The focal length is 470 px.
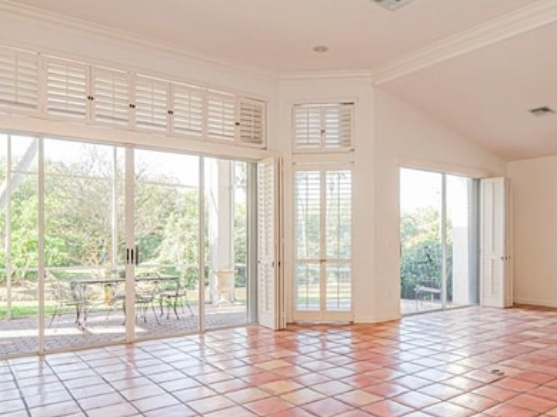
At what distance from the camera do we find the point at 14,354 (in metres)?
5.08

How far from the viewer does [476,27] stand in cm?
508

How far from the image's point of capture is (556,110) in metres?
6.21

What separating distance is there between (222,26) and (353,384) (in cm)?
392

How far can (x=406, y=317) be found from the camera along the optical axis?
22.1 feet

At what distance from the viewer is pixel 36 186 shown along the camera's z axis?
5.32m

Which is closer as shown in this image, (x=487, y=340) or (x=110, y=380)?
(x=110, y=380)

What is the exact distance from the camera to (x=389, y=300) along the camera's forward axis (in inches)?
258

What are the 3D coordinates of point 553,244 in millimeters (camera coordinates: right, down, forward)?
(4715, 624, 7536)

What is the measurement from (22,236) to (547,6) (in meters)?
5.89

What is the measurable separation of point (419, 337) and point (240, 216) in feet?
9.57

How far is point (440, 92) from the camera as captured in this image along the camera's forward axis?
6365 mm

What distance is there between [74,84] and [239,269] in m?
2.96

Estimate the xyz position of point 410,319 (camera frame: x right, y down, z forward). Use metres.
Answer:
(1.93, 1.62, 6.61)

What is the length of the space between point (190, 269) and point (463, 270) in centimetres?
480

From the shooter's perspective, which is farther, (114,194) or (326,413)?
(114,194)

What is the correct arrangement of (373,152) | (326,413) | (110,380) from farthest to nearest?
(373,152) → (110,380) → (326,413)

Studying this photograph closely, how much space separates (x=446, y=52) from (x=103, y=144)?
4.12 meters

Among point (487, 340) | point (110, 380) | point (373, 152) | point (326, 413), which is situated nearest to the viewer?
point (326, 413)

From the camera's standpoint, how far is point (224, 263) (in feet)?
21.7

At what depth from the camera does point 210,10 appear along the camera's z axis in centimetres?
494

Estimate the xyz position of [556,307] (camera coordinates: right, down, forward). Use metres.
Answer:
(4.70, 1.68, 7.39)

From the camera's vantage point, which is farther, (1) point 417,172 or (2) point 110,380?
(1) point 417,172
